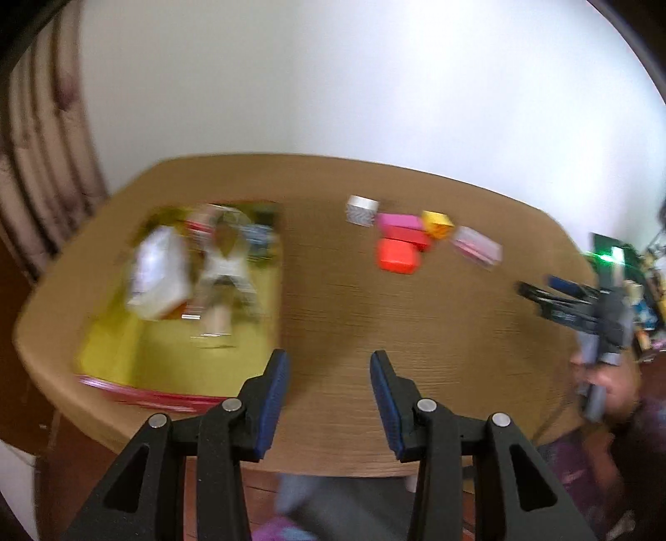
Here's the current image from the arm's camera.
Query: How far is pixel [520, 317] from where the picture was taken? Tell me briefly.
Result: Its depth is about 0.270m.
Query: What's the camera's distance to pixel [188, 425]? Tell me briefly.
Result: About 0.067m.
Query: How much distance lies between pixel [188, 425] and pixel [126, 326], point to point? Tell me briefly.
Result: Looks like 0.244m.
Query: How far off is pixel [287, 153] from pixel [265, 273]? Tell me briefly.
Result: About 0.390m apart.
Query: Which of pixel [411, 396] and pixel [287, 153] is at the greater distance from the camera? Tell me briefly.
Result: Looks like pixel [287, 153].
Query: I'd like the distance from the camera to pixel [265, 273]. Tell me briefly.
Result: 0.291m.
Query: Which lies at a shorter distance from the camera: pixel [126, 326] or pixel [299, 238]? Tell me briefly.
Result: It looks like pixel [126, 326] is nearer.
